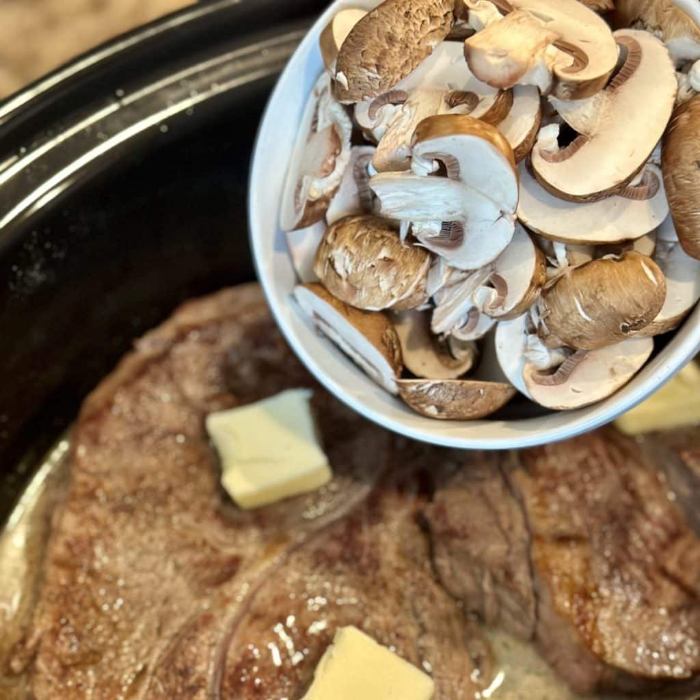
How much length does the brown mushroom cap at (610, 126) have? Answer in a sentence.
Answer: Physically, the brown mushroom cap at (610, 126) is about 0.047 metres in length.
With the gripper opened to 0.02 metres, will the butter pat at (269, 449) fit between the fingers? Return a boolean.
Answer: False
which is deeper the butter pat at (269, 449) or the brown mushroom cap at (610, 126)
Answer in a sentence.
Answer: Depth comparison of the butter pat at (269, 449) and the brown mushroom cap at (610, 126): the farther is the butter pat.
